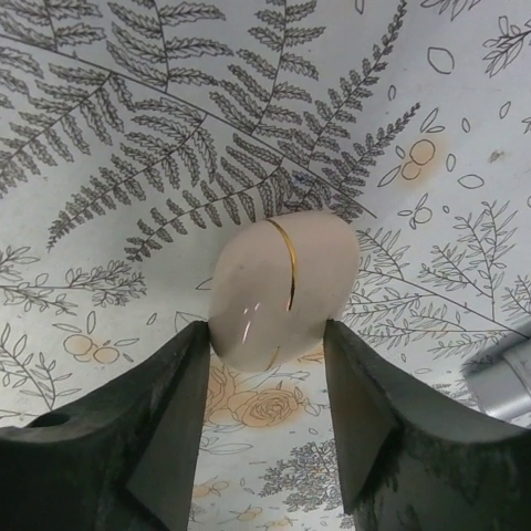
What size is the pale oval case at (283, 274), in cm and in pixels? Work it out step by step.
Physical span ~ 4.2 cm
Edge pixels: (283, 216), (283, 362)
Span in the image = 362 - 216 = 146 px
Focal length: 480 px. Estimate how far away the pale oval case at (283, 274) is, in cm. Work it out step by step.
Distance = focal length * physical span / span in the image = 480 * 4.2 / 146 = 13.8 cm
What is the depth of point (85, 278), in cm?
14.2
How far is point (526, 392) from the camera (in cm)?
21.2
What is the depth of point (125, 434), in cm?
6.4
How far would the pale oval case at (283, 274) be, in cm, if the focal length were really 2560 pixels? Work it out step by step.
Distance = focal length * physical span / span in the image = 2560 * 4.2 / 146 = 73.6 cm
